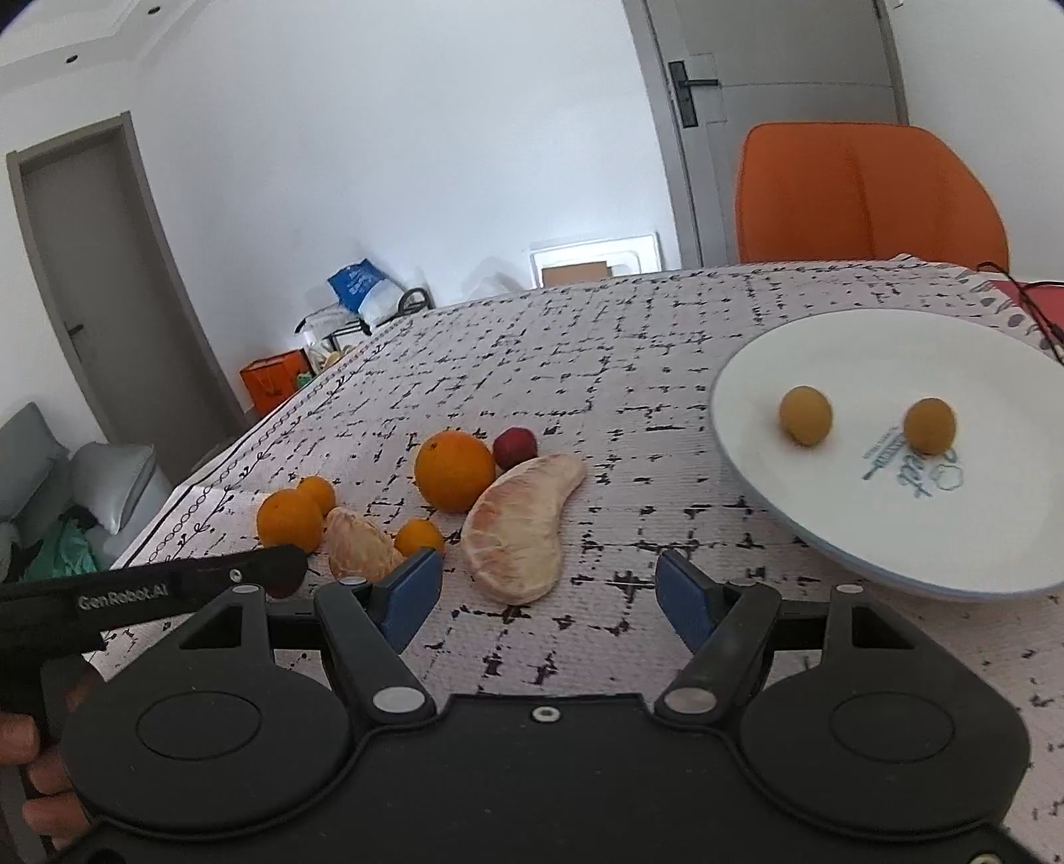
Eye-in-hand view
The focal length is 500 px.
Query: What's the grasp width for the pale fruit segment at 511,544 in inches? Reply in plain English.
Result: Somewhere near 1.5 inches.
Query: Please estimate how far the white plate at 969,523 lies from the pale fruit segment at 511,544. Use inches. Reply in plain English.
Result: The distance is about 7.5 inches.
